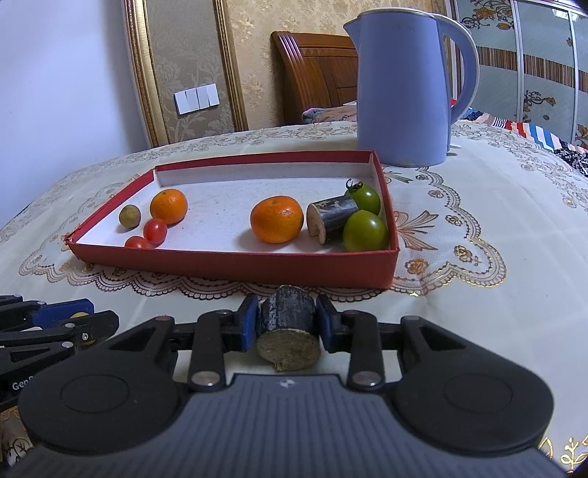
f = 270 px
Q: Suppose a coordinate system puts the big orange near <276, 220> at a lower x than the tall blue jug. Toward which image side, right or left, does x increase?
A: Right.
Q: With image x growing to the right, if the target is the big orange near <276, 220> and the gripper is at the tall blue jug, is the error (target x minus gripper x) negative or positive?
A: Negative.
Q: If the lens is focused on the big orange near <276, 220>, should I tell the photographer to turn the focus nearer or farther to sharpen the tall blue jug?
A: Farther.
